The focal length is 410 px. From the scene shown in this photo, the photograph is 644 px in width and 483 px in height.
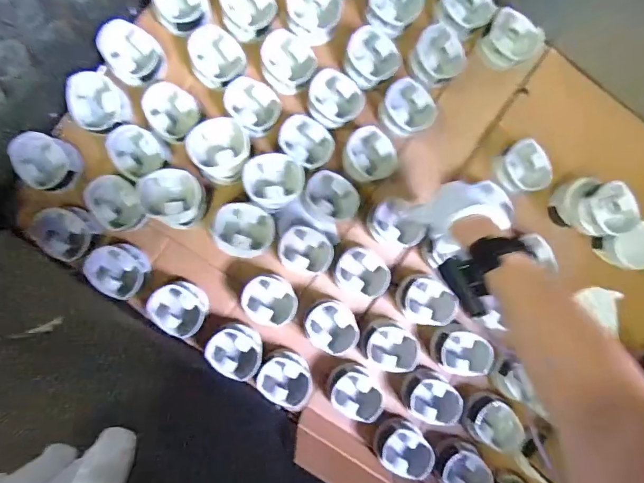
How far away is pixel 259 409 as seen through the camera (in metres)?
0.639

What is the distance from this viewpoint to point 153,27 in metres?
0.583

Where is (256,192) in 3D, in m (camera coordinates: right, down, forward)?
(-0.091, -0.067, 0.563)

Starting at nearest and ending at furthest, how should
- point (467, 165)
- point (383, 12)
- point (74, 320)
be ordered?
point (74, 320) → point (383, 12) → point (467, 165)

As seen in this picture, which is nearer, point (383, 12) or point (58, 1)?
point (383, 12)

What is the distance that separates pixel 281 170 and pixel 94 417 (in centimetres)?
42.2

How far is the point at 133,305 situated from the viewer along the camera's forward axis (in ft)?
1.968

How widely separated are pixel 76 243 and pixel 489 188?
0.612 m

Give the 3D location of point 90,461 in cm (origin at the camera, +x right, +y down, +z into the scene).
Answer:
(-11.1, 10.6, 19.3)

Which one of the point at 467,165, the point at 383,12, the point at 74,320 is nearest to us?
the point at 74,320

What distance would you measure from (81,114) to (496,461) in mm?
786

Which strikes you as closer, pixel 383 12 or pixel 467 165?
pixel 383 12

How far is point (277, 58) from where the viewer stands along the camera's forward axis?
58.9cm

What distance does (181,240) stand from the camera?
618mm

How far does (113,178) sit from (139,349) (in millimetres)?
257

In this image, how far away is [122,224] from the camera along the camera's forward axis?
0.584m

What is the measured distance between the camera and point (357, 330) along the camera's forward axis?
607mm

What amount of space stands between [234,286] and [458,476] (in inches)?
17.59

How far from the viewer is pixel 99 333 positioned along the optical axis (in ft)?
1.873

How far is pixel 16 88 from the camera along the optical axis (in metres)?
0.692

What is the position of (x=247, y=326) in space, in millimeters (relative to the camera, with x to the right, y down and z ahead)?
(-113, 129, 617)

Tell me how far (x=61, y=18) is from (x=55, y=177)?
1.256 feet
